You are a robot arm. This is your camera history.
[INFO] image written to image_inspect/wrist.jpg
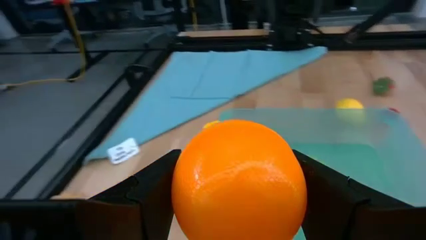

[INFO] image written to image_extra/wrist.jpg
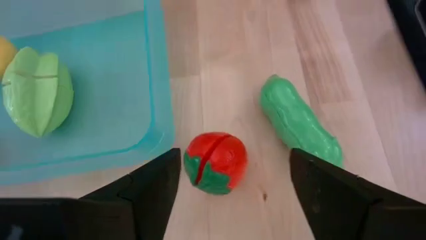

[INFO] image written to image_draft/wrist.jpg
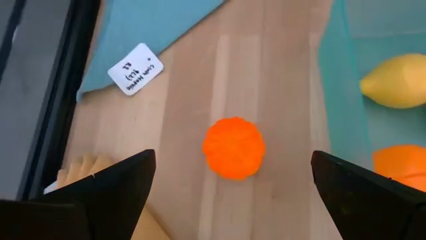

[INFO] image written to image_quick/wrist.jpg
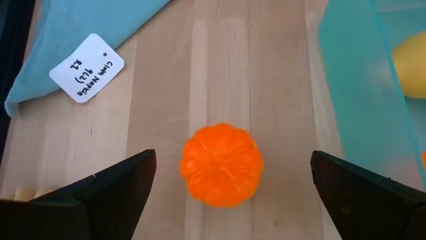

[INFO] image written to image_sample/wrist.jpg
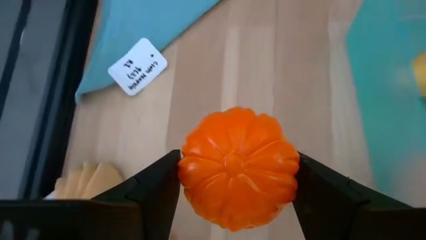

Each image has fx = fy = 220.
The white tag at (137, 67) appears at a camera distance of 21 cm.
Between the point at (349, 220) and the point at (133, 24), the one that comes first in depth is the point at (349, 220).
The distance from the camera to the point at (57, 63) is 21 cm.
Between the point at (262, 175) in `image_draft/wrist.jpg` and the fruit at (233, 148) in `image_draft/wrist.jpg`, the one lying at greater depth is the point at (262, 175) in `image_draft/wrist.jpg`.
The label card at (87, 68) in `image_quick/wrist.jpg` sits 17 cm from the camera.
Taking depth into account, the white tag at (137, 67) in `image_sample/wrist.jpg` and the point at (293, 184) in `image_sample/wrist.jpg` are 18 cm apart.
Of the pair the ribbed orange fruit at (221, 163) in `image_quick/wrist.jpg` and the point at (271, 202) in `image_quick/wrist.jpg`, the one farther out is the point at (271, 202) in `image_quick/wrist.jpg`.
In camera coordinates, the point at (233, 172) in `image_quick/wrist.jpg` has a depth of 12 cm.
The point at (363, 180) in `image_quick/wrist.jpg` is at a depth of 7 cm.
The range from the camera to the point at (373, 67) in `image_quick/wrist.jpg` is 11 cm.
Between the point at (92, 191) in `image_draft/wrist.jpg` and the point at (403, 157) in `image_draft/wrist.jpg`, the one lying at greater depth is the point at (403, 157) in `image_draft/wrist.jpg`.
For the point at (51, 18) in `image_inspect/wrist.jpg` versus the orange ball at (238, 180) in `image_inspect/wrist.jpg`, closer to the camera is the orange ball at (238, 180) in `image_inspect/wrist.jpg`.
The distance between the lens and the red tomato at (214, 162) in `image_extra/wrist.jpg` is 14 cm.
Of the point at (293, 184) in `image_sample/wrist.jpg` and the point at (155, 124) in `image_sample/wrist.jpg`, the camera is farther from the point at (155, 124) in `image_sample/wrist.jpg`.
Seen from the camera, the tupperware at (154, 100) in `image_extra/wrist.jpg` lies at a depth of 20 cm.
